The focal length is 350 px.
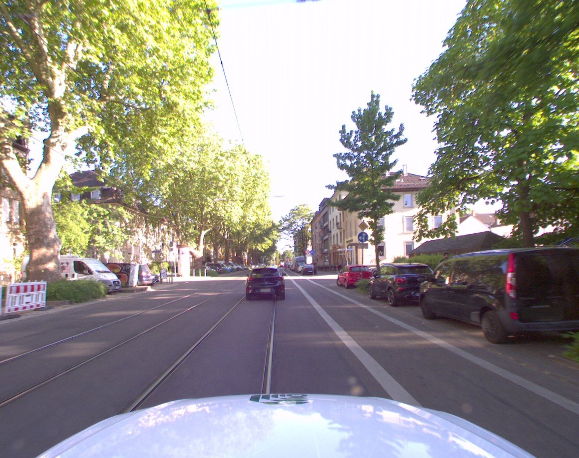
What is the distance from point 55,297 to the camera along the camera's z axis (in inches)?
570

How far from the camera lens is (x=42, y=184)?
16177 mm

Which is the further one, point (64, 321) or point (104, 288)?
point (104, 288)

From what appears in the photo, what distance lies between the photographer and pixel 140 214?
56336 mm

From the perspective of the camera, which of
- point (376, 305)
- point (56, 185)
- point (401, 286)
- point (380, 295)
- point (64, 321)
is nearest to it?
point (64, 321)

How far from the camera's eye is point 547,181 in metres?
12.2

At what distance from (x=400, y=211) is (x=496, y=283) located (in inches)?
1467

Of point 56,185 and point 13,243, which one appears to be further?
point 13,243

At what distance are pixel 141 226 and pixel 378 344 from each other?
57416mm

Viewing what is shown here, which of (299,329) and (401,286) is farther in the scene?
(401,286)

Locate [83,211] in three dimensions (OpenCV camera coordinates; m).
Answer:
(-23.24, -1.93, 38.90)

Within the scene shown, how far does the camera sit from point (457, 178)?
19.0m

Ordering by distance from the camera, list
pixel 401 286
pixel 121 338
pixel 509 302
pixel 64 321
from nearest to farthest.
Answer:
1. pixel 509 302
2. pixel 121 338
3. pixel 64 321
4. pixel 401 286

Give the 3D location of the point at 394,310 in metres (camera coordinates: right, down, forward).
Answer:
(3.52, 2.75, 11.92)

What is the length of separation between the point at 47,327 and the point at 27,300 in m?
6.98

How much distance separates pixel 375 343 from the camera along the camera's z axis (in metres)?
6.71

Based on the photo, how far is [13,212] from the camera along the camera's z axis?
2945cm

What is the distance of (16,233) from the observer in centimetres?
2929

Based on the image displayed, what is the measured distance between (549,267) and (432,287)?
321cm

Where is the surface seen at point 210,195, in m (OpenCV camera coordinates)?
(-11.56, -4.64, 50.76)

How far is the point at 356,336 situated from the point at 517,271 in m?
3.21

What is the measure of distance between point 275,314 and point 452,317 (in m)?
4.82

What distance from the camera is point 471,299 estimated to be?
736 cm
